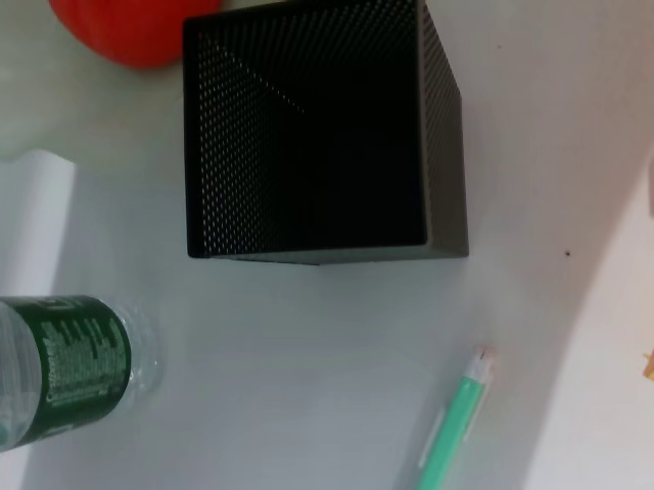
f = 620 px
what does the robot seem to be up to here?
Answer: probably tidying up tabletop items
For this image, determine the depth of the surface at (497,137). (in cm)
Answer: 26
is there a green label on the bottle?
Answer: yes, a dark green one
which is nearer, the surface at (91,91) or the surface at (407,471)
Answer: surface at (407,471)
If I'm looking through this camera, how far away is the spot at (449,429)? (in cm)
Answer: 25
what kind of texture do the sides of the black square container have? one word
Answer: mesh
